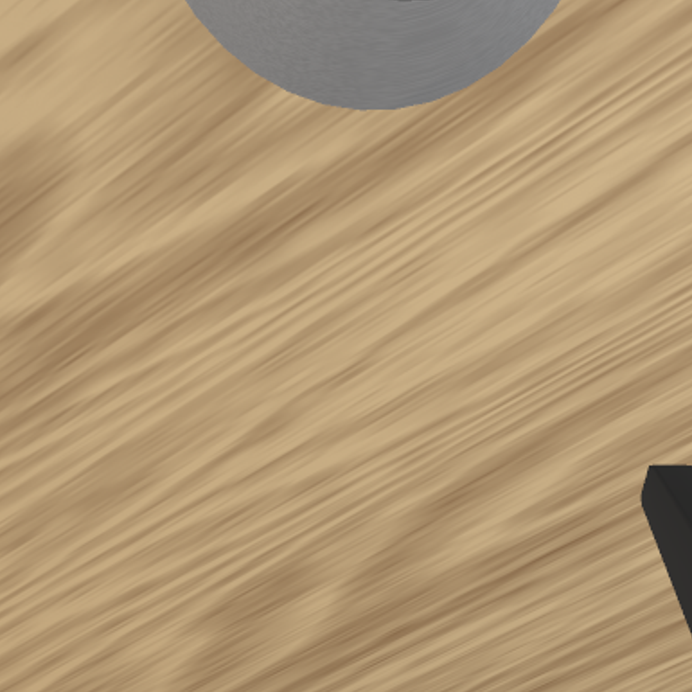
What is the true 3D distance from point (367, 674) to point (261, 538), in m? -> About 0.100 m.
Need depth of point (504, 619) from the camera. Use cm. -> Around 35.6 cm.
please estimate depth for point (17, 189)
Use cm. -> 26.0 cm, roughly.
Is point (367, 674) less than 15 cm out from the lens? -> no
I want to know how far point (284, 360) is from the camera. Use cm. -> The camera is 29.1 cm from point (284, 360).
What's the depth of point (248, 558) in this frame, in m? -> Looks like 0.334 m.
